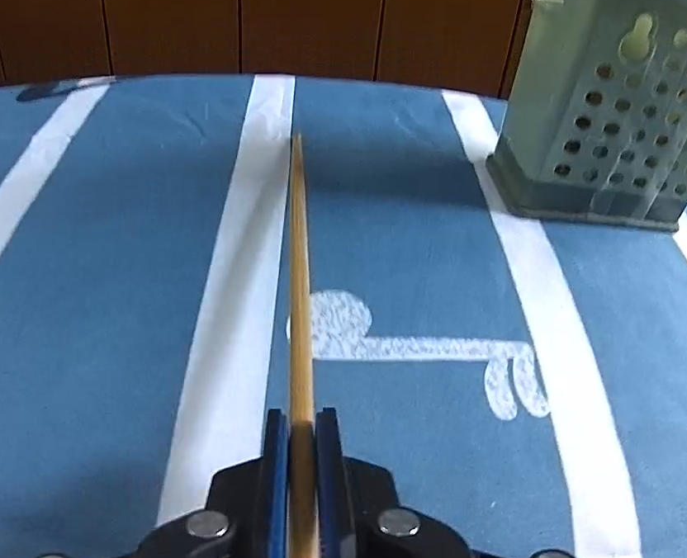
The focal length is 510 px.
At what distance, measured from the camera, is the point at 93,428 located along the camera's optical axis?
0.476 feet

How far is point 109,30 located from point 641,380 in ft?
4.707

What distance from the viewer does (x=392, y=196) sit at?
24.7cm

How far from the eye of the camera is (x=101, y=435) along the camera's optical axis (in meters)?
0.144

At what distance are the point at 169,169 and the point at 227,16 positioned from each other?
3.774 ft

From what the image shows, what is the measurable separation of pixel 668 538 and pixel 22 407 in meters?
0.232

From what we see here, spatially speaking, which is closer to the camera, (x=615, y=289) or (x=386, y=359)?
(x=386, y=359)

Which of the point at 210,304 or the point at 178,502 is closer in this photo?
the point at 178,502

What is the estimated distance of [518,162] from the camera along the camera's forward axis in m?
0.248

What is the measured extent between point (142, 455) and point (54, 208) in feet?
0.464

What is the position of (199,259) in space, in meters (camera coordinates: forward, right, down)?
(0.203, -0.059, -0.008)

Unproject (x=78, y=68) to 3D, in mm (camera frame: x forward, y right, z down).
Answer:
(1231, -751, -622)

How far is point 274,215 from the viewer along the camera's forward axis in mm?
228

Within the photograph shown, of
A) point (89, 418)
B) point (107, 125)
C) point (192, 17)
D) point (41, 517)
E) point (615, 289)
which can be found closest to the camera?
point (41, 517)

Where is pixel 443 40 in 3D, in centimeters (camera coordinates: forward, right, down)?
(125.6, 28.1, -64.9)

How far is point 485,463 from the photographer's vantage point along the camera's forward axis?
0.504ft

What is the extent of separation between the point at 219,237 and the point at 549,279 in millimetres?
149

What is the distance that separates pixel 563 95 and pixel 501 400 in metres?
0.136

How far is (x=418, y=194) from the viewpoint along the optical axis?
252 mm

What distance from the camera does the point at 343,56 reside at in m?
1.293

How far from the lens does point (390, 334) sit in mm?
187

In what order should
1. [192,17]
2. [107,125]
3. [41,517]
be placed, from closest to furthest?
[41,517], [107,125], [192,17]

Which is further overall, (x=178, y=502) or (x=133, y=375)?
(x=133, y=375)
